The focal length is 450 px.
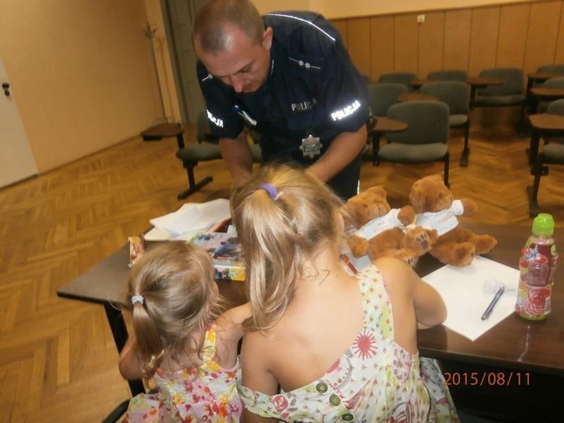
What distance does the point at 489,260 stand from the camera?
4.29ft

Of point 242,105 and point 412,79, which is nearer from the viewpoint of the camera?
point 242,105

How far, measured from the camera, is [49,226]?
153 inches

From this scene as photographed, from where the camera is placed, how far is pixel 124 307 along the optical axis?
1352mm

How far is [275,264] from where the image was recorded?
859 millimetres

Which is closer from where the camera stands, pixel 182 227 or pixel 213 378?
pixel 213 378

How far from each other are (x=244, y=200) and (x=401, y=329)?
1.44ft

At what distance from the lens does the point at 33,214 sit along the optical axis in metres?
4.17

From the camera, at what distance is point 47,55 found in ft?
17.6

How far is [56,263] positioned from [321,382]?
2881mm

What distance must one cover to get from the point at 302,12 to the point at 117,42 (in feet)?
17.8

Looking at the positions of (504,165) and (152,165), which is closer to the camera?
(504,165)

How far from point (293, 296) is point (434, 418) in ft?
1.72

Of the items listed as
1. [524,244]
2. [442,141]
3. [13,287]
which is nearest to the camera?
[524,244]

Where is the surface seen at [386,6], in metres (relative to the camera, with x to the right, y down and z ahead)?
(1.36, -2.67, 5.88)

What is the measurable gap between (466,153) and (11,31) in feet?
16.5

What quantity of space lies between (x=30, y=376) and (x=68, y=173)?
141 inches

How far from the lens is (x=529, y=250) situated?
104cm

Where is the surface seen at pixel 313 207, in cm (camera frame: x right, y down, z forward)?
(6, -1, 88)

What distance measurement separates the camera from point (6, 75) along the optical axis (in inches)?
193

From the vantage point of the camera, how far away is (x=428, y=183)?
1.29 meters

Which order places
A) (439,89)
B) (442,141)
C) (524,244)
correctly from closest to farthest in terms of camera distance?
(524,244) → (442,141) → (439,89)

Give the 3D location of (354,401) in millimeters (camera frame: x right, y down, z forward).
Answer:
(149, 390, 923)
